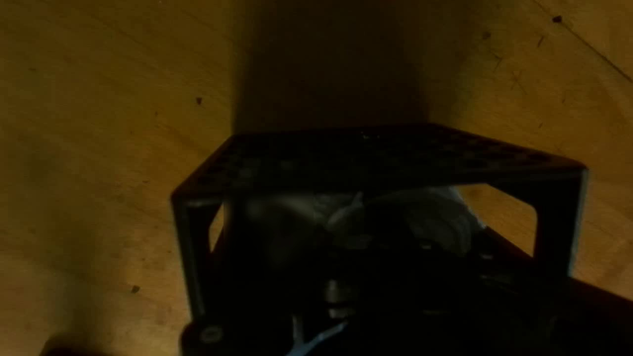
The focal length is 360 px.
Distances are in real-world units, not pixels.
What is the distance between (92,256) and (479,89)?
0.286 meters

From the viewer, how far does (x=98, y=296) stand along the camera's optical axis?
0.261 m

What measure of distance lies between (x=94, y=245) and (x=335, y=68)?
202mm

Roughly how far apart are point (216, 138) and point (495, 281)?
18.2 cm

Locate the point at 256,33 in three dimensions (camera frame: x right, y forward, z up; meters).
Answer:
(-0.037, 0.219, 0.089)

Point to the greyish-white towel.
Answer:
[438,215]

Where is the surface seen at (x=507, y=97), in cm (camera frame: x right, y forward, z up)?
(12.6, 24.2, 5.6)

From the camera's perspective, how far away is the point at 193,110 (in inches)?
9.02

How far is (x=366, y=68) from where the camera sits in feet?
0.754

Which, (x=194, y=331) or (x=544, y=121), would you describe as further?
(x=544, y=121)

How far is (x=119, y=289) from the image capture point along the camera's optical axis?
26.0 cm

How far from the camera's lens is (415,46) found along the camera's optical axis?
228mm

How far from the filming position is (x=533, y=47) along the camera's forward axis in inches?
9.23

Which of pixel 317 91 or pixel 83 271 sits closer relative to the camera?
pixel 317 91

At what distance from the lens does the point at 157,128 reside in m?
0.230

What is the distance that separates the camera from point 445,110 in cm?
24.1

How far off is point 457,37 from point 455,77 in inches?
0.95

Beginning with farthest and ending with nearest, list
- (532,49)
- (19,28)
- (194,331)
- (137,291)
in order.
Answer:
1. (137,291)
2. (532,49)
3. (19,28)
4. (194,331)
